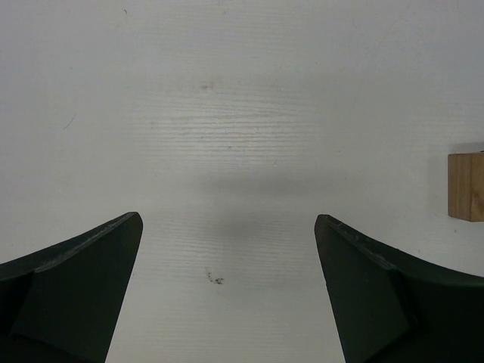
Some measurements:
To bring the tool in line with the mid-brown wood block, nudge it right.
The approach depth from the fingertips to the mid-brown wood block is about 9.3 cm.
